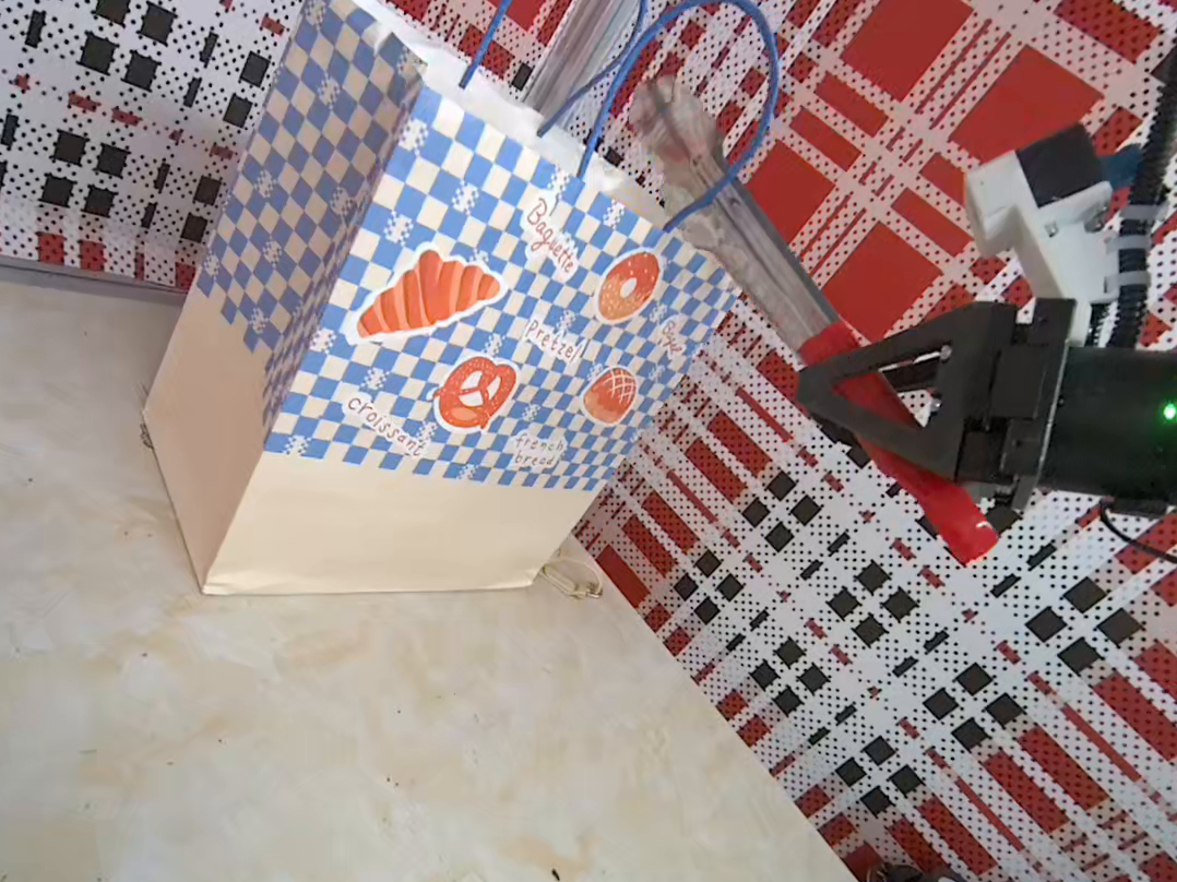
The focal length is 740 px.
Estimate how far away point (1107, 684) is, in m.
0.567
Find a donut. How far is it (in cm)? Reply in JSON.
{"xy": [632, 277], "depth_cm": 41.4}
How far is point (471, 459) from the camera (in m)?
0.453
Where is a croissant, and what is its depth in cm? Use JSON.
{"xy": [443, 286], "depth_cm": 36.2}
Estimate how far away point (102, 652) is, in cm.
36.0
